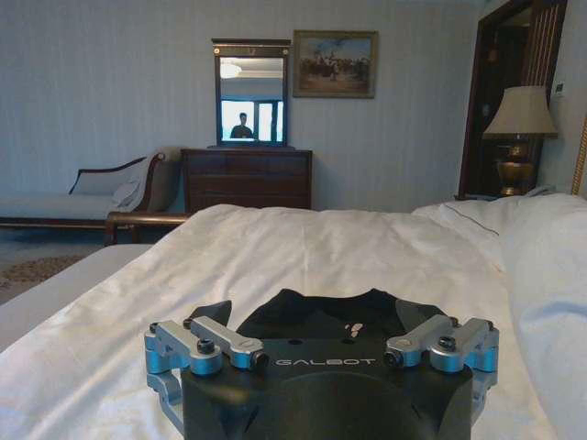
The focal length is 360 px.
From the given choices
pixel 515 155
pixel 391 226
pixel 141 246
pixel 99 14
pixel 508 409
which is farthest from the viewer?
pixel 99 14

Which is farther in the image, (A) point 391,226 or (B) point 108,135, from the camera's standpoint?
(B) point 108,135

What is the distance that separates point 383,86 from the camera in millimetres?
3478

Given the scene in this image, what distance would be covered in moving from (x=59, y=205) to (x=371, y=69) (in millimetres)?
3052

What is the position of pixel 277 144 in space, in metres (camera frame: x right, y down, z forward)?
(-0.173, -0.791, 3.565)

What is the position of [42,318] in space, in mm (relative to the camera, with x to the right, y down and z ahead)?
(-704, 263, 1000)

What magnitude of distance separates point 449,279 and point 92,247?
122.42 inches

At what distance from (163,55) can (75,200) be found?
61.78 inches

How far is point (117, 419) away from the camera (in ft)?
1.42

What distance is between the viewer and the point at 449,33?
337.9cm

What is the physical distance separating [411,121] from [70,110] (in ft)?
10.98

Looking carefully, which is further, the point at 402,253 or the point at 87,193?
the point at 87,193

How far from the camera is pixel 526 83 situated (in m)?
2.59

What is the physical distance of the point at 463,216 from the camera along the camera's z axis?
1417 millimetres

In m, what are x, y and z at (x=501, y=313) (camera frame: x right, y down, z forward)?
(0.417, 0.179, 0.727)

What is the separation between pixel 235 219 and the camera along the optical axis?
4.955 feet

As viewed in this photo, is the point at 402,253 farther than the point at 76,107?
No

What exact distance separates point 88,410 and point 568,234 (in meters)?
0.66

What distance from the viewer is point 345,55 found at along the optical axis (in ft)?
11.18

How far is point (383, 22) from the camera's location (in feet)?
11.01

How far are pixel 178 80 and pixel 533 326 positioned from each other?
11.944ft

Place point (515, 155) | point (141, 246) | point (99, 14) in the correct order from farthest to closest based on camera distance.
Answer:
point (99, 14)
point (515, 155)
point (141, 246)

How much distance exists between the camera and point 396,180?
12.039 ft
